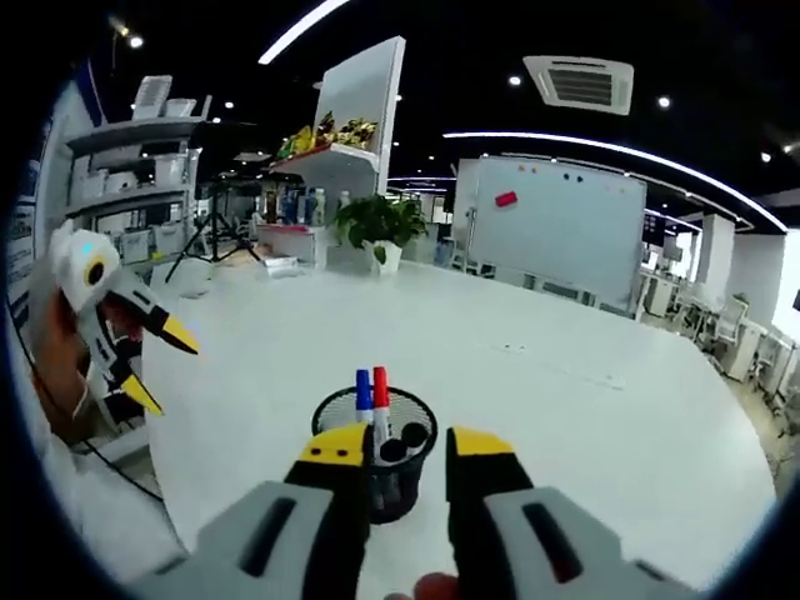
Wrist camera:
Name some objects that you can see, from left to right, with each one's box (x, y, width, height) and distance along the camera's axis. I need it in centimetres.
black tripod: [165, 195, 97, 89]; 84.7 cm
plastic bottle: [294, 190, 15, 34]; 122.4 cm
black mesh pen holder: [311, 386, 127, 139]; 15.0 cm
plastic bottle: [311, 188, 15, 38]; 109.9 cm
green potted plant: [335, 195, 91, 81]; 89.7 cm
blue marker: [356, 369, 16, 55]; 19.2 cm
red marker: [372, 366, 19, 92]; 19.4 cm
whiteboard: [469, 158, 177, 148]; 102.6 cm
red whiteboard eraser: [495, 191, 23, 17]; 120.2 cm

